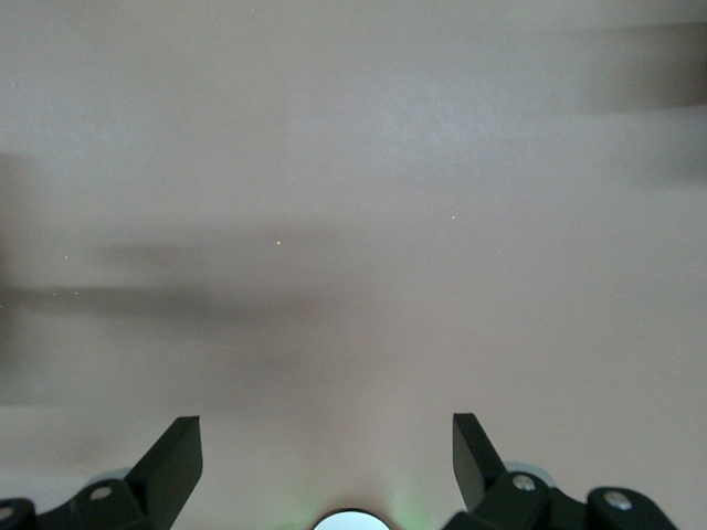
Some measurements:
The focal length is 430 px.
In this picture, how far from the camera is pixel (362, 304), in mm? Close to 620 mm.
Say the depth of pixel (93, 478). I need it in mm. About 700 mm.
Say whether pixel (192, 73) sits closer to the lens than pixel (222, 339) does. Yep
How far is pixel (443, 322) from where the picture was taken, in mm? I'd estimate 624 mm.
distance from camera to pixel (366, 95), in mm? About 555 mm from the camera.
